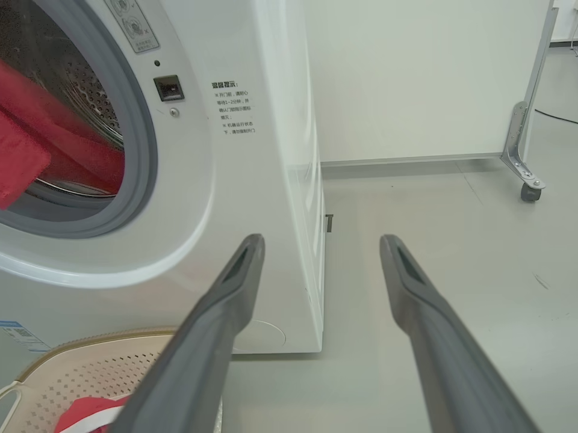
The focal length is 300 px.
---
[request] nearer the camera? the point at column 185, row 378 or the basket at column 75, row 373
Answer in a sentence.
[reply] The closer one is the point at column 185, row 378.
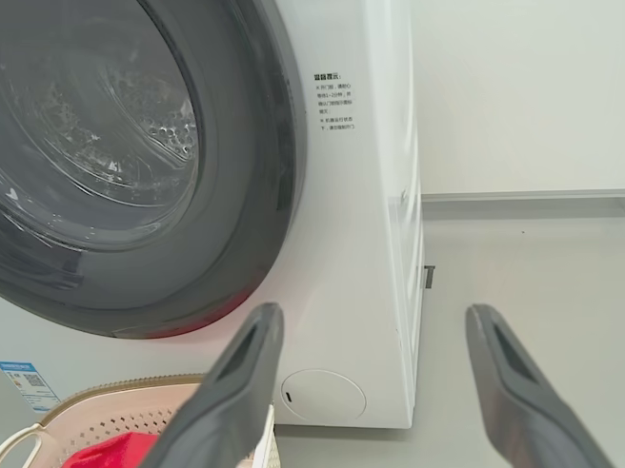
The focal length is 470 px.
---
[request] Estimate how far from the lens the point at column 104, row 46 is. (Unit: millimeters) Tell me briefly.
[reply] Roughly 454 millimetres.
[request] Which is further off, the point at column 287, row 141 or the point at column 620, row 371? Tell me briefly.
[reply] Farther: the point at column 620, row 371
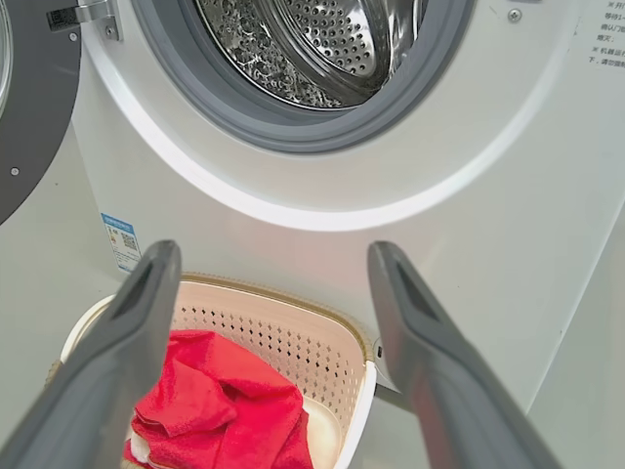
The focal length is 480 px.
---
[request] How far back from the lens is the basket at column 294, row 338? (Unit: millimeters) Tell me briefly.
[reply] 551 millimetres from the camera.
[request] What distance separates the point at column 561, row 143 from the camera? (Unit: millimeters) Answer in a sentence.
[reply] I'd estimate 343 millimetres.
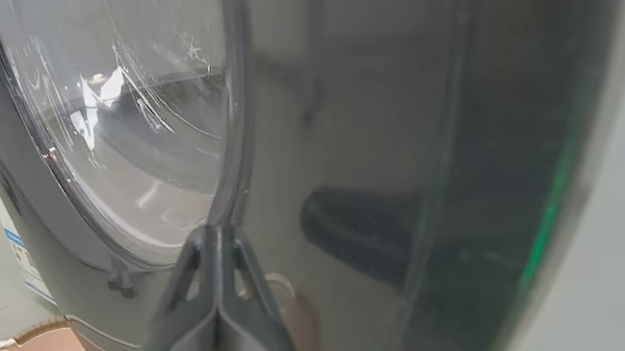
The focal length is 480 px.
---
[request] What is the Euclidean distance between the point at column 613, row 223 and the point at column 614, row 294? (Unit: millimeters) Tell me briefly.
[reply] ~38 millimetres
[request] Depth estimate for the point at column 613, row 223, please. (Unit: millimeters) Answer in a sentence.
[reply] The point at column 613, row 223 sits about 232 millimetres away.
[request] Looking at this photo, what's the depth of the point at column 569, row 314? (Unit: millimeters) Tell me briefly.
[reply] About 261 millimetres from the camera.
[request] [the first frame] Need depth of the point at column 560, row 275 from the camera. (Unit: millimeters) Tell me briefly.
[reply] Estimated at 572 millimetres.
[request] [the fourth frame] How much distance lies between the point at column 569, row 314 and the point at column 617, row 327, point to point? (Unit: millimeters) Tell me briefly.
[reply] Somewhere around 19 millimetres.
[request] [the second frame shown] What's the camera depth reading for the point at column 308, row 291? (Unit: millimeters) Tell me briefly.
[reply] Depth: 492 millimetres.
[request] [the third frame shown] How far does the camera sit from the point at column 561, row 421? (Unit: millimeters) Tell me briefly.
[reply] Approximately 594 millimetres.
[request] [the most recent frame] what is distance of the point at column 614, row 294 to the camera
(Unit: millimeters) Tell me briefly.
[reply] Depth: 247 millimetres.
